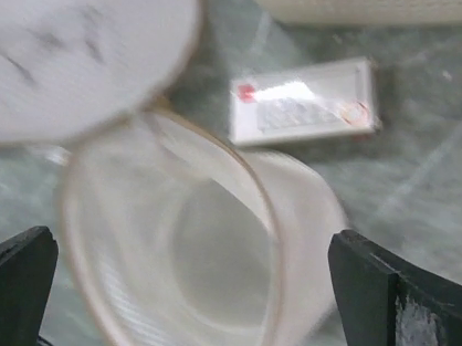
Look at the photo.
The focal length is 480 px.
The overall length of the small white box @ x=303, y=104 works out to 11.2 cm.
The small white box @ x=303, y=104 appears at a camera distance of 36.9 cm.
